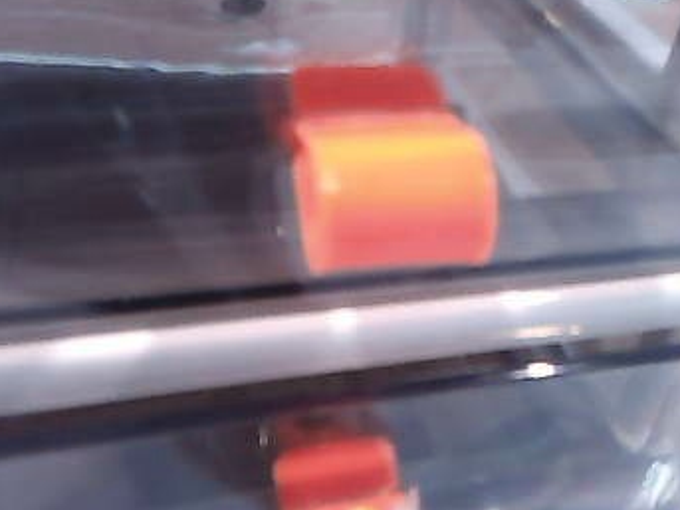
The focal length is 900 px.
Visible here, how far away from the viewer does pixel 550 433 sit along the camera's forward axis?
0.125 m

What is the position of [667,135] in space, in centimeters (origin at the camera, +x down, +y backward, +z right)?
(-1.3, -9.9, 3.7)

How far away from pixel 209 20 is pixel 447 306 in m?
0.043

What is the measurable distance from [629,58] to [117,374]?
62 mm

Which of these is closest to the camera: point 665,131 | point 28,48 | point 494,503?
point 28,48

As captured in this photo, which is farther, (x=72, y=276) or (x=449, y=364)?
(x=449, y=364)

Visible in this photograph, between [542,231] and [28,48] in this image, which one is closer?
[28,48]

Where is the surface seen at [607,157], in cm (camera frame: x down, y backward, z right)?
(-1.1, -9.9, 3.0)

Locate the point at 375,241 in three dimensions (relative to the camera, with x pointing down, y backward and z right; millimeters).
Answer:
(-1, -83, 3)

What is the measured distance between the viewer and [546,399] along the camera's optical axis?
12.0cm

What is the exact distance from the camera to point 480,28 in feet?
0.278

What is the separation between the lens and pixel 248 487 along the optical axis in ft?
0.368

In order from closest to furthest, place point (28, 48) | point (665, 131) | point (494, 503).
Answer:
point (28, 48) → point (665, 131) → point (494, 503)

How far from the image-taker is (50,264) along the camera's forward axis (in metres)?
0.090

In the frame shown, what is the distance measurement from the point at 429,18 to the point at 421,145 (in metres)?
0.012

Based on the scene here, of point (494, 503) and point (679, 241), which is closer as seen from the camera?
point (679, 241)

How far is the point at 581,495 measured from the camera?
13.5 cm

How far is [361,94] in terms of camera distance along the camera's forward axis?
0.279 ft

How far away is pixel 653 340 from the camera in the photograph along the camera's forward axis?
11.8cm

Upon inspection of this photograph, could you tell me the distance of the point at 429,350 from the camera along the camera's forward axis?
10.5cm
